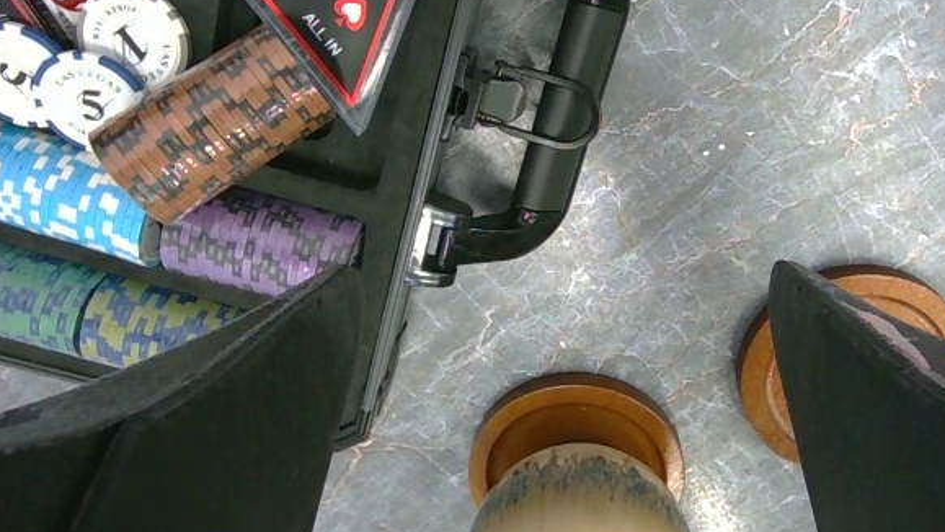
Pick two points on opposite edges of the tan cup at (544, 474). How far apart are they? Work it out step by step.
Actual size ≈ 10.8 cm
Edge pixels: (469, 474), (683, 474)
Apparent size = 683 - 469 = 214 px
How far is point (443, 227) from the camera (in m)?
0.28
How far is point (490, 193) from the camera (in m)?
0.32
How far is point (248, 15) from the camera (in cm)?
25.5
